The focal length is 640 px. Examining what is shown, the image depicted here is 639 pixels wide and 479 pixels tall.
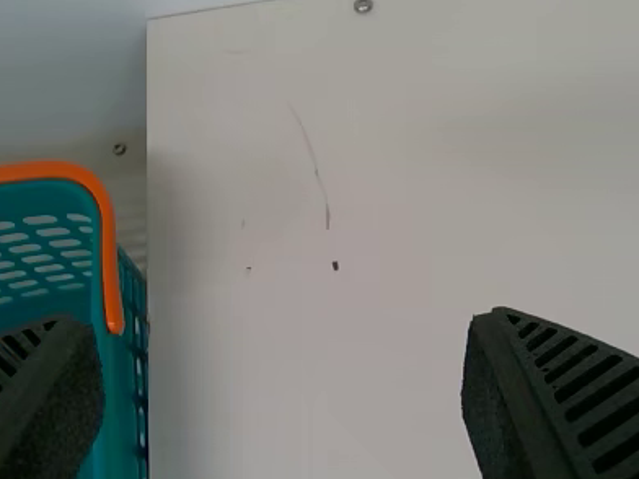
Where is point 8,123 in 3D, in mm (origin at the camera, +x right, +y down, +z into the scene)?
(-301, -113, 624)

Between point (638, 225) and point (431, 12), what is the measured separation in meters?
0.224

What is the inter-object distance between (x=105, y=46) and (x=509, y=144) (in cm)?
34.0

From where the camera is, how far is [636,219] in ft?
1.375

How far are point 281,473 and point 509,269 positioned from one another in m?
0.197

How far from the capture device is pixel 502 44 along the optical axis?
481mm

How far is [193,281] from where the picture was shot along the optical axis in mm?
442

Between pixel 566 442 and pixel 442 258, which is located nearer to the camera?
pixel 566 442

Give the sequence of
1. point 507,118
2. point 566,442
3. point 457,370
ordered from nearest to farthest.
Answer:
point 566,442, point 457,370, point 507,118

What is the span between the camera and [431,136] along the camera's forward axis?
18.13 inches

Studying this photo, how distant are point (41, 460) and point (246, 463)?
1.042 ft

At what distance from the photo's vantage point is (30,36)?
524 mm

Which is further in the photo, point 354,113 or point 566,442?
point 354,113

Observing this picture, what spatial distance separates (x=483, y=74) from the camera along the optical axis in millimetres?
474

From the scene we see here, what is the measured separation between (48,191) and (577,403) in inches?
16.65

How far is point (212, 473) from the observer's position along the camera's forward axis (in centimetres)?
39.2

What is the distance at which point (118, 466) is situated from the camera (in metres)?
0.354

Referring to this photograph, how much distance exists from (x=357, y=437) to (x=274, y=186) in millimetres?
185

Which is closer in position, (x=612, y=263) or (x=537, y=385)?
(x=537, y=385)

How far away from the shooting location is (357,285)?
1.396 ft

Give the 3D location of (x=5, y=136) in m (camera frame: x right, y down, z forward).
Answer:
(-0.313, -0.103, 0.641)

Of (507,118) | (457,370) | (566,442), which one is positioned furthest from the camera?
(507,118)

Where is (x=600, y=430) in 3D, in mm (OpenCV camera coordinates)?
(38, 26, 85)
